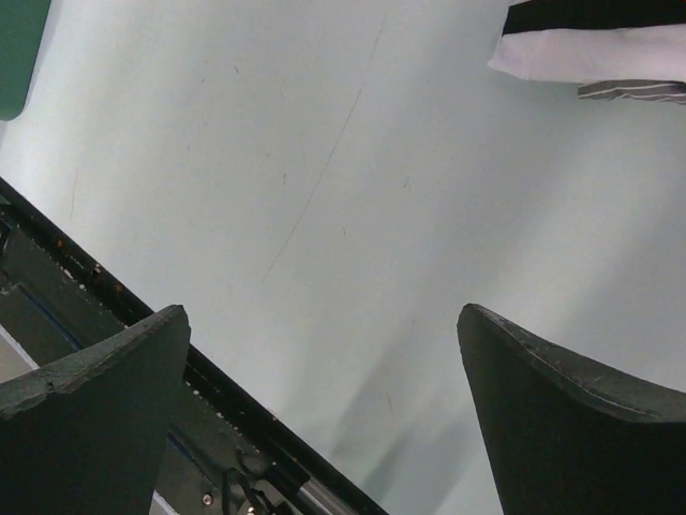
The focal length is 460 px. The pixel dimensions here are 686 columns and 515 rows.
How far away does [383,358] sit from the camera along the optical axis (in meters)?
0.370

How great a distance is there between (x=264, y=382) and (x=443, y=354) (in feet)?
0.533

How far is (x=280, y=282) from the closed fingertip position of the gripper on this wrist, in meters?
0.257

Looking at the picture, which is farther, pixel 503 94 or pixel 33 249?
pixel 33 249

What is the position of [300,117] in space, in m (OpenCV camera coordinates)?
(-0.036, -0.118, 0.389)

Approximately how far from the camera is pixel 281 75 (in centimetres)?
39.4

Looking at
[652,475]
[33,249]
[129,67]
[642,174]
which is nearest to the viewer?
[652,475]

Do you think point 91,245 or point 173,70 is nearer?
point 173,70

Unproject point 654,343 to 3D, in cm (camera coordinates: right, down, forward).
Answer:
(20.2, 5.6, 30.4)

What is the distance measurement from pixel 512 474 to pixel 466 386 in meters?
0.250

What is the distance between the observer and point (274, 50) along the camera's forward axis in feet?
1.297

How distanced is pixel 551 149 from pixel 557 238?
0.202 feet

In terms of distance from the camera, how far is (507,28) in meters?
0.314

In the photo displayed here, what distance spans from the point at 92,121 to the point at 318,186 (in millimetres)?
275

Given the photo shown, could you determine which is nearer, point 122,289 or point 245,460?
point 245,460

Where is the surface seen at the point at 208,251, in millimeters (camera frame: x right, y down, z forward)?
(-127, -6, 428)

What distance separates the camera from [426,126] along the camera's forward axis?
0.352 m

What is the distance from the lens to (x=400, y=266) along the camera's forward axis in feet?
1.190

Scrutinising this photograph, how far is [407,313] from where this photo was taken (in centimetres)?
36.2

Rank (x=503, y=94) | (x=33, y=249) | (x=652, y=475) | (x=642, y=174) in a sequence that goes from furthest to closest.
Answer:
1. (x=33, y=249)
2. (x=503, y=94)
3. (x=642, y=174)
4. (x=652, y=475)

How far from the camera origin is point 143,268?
0.458m

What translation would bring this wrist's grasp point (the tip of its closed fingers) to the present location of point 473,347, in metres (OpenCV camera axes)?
(0.044, 0.009, -0.012)

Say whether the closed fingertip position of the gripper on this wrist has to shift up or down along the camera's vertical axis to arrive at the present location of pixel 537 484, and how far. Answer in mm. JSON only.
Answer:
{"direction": "down", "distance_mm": 29}

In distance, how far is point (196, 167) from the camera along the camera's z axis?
0.430 m

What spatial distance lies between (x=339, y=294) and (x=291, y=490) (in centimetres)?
18.1

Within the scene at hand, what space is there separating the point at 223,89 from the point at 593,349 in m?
0.365

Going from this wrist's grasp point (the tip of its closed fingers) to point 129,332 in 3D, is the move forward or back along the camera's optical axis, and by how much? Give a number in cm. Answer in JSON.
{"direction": "back", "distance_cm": 3.8}
